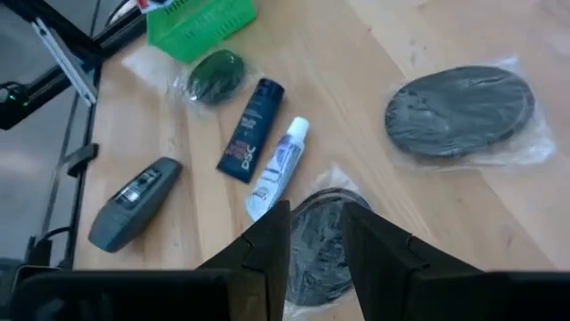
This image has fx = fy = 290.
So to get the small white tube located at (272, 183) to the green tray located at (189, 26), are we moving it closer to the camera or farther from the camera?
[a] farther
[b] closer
[a]
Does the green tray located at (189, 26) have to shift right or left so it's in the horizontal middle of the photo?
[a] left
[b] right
[b]
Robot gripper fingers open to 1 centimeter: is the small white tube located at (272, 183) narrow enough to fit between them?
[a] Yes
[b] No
[b]
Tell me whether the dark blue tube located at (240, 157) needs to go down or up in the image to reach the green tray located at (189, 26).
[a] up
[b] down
[a]
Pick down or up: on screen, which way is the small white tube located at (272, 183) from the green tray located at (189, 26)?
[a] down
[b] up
[a]
